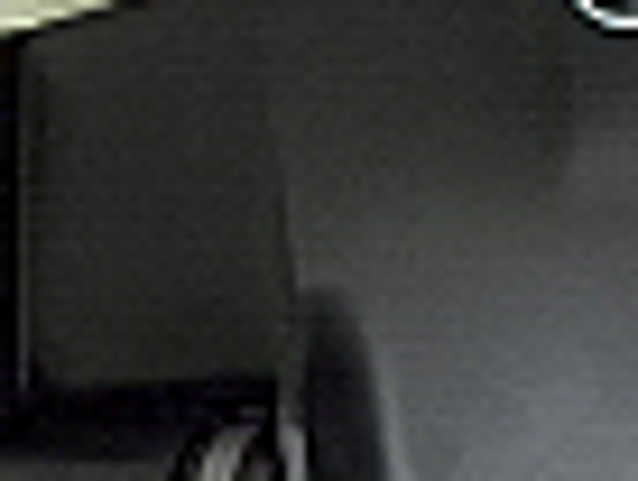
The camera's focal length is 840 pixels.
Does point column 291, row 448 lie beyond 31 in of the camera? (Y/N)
N.
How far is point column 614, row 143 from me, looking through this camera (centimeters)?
38.5
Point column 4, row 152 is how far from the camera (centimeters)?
50.8
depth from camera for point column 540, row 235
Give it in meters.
0.391
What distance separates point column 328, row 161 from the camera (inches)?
16.2
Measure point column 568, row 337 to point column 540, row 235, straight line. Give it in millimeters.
47
